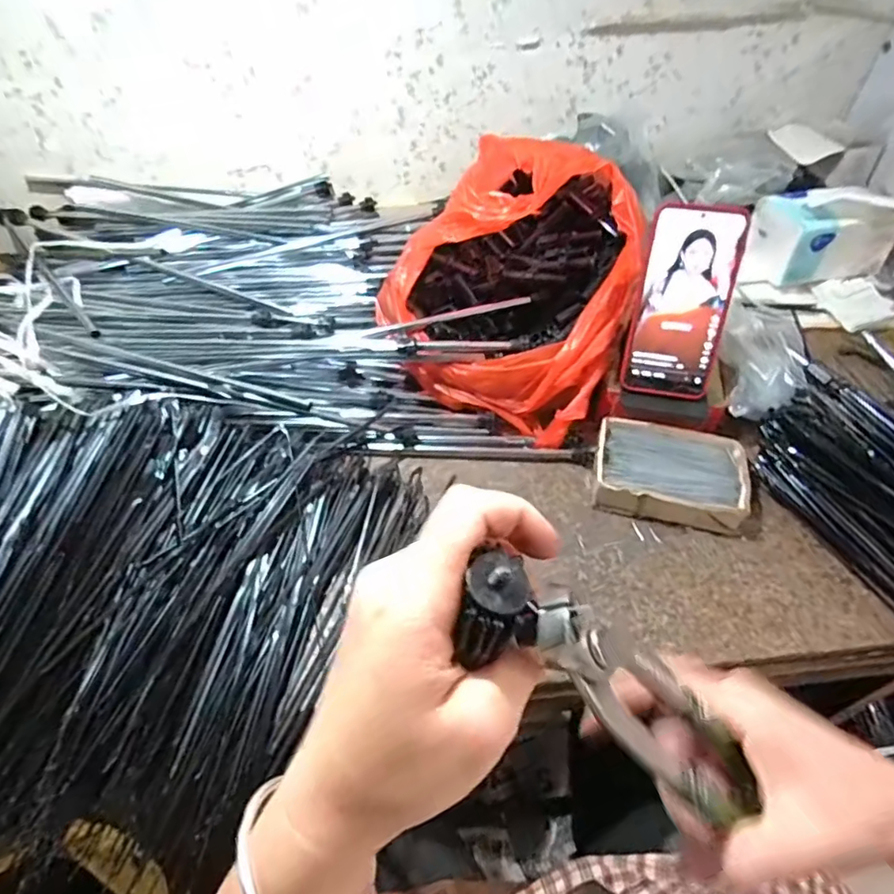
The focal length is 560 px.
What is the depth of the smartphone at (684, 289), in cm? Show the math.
Edge pixels: (704, 204), (660, 396)
Real span across the view ~ 17.6 cm
Span in the image = sqrt((704 - 660)**2 + (396 - 204)**2) = 197 px
Depth = focal length * real span / span in the image = 560 * 17.6 / 197 = 50.0 cm
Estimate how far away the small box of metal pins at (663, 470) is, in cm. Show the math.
Edge pixels: (595, 460), (752, 490)
Real span across the view ~ 14.8 cm
Span in the image = sqrt((752 - 595)**2 + (490 - 460)**2) = 160 px
Depth = focal length * real span / span in the image = 560 * 14.8 / 160 = 51.8 cm
